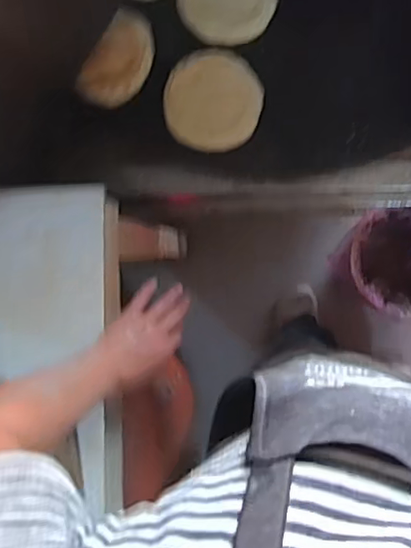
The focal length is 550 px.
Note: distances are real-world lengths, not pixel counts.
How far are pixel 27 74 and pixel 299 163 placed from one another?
381 mm

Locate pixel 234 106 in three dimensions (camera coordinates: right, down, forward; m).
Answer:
(0.039, -0.226, 0.719)

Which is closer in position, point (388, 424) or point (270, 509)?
point (270, 509)

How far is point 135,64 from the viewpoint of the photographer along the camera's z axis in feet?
2.43

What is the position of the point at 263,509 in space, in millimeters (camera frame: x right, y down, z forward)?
(28, 109, 271)

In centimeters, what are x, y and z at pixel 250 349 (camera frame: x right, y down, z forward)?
(11.7, 18.8, 142.9)

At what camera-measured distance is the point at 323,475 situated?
295mm

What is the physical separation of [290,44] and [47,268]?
0.45 m

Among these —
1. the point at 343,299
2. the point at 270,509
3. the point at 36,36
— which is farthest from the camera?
the point at 343,299

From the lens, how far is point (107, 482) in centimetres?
66.9

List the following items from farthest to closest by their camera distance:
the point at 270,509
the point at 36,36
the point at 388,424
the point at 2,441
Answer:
the point at 36,36, the point at 2,441, the point at 388,424, the point at 270,509

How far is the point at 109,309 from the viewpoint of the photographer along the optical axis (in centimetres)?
68.8

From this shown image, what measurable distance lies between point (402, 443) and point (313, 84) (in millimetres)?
581

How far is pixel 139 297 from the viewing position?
682mm

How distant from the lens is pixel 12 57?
0.59 meters

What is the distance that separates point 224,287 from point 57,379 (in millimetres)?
923

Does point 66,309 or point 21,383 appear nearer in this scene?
point 21,383

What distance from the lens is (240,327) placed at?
4.662 ft

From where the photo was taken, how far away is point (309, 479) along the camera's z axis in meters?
0.29

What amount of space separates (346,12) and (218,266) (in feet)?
2.52

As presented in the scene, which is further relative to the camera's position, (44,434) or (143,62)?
(143,62)

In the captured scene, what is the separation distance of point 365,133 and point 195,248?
0.69m

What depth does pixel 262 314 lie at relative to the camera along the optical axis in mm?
1378
